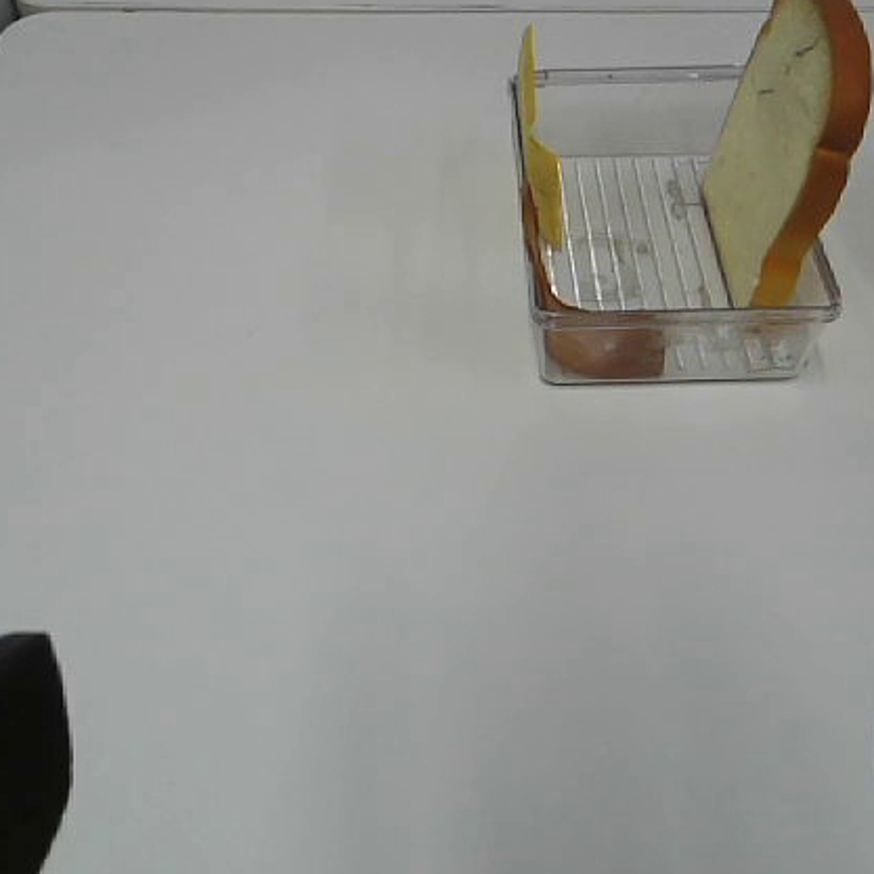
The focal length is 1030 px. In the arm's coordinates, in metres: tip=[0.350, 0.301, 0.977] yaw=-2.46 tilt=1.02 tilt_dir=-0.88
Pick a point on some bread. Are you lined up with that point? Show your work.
Bread: at (797, 116)
Going straight down, the gripper lands: below the picture
Error right in the picture ≈ 0.141 m
Error up in the picture ≈ 0.330 m
Picture right, in the arm's axes = (cos(yaw), sin(yaw)) = (cos(-2.46), sin(-2.46)) = (-0.777, -0.630)
Picture up, in the arm's axes = (-sin(yaw), cos(yaw)) = (0.630, -0.777)
Move = error right × picture right + error up × picture up = 0.141 × (-0.777, -0.630) + 0.330 × (0.630, -0.777) = (0.098, -0.345) m
Target = tip + move = (0.350, 0.301) + (0.098, -0.345) = (0.448, -0.044) m
Distance to move = √(0.098² + (-0.345)²) = 0.359 m
Lined up (within 0.02 m)? 0.359 ≥ 0.02, so no
